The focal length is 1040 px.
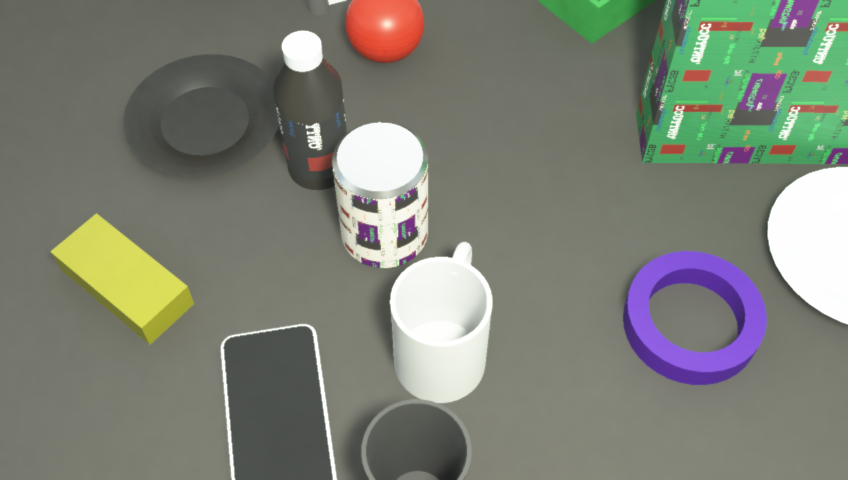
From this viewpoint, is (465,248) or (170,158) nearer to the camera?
(465,248)

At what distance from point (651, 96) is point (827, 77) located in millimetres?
142

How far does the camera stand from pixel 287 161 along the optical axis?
909 millimetres

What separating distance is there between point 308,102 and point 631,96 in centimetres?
32.5

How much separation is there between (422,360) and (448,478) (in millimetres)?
87

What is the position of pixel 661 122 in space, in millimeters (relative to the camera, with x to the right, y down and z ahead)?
(202, -100, 886)

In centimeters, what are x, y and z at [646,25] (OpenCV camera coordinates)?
(21.9, -21.1, 102.6)

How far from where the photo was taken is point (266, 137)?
3.065 ft

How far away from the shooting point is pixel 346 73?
0.99m

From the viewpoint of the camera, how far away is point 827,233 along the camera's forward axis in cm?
89.0

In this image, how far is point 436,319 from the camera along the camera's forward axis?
2.762ft

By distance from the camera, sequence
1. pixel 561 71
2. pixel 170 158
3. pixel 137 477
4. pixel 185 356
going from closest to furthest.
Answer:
1. pixel 137 477
2. pixel 185 356
3. pixel 170 158
4. pixel 561 71

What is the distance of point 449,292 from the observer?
0.80 metres

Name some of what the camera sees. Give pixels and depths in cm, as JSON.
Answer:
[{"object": "can", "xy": [382, 193], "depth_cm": 78.5}]

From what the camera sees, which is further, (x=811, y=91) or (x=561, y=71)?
(x=561, y=71)

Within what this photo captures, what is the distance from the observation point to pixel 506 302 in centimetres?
85.9

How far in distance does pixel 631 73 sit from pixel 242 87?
36.7 cm

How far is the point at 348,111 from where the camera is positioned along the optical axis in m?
0.97
